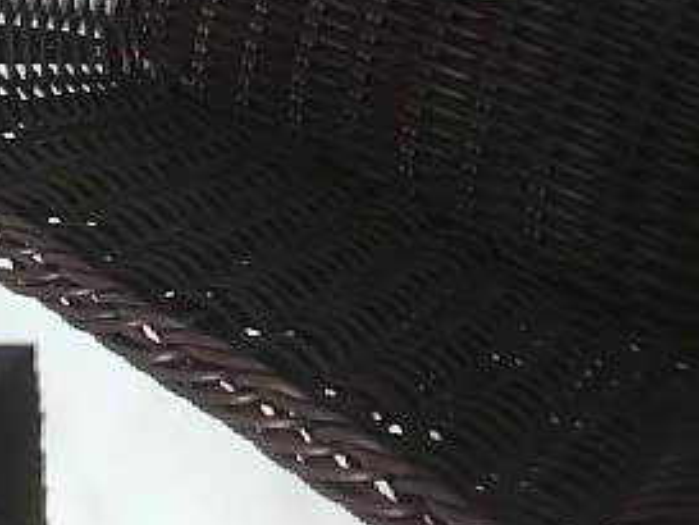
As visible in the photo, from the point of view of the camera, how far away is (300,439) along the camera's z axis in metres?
0.27

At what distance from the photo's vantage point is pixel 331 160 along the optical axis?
1.233 feet

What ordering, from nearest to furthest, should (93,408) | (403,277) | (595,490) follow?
(595,490) < (403,277) < (93,408)

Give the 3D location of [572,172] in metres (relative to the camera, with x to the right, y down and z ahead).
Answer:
(0.058, -0.023, 0.339)

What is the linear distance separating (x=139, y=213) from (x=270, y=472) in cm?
9.5

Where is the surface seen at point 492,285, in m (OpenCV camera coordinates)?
(0.036, 0.006, 0.335)

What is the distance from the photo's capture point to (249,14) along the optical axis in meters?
0.39

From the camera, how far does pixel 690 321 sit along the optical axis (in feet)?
1.05

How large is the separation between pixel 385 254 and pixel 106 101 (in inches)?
4.33

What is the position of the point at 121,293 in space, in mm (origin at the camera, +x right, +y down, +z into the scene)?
(-52, 7, 301)

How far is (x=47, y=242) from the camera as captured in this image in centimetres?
31.4

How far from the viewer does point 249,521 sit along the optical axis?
39.2 centimetres

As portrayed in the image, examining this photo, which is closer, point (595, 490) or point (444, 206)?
point (595, 490)

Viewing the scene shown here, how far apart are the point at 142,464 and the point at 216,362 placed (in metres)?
0.14

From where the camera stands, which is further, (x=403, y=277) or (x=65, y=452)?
(x=65, y=452)

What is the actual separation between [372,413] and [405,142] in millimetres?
114

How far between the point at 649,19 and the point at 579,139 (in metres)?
0.04

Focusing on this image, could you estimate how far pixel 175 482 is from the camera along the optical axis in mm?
406

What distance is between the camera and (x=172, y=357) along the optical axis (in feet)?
0.96

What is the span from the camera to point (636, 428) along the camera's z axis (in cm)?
28.1

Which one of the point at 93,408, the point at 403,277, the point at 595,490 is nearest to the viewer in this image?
the point at 595,490

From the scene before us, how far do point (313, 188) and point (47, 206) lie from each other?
76 millimetres

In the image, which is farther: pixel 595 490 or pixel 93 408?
pixel 93 408
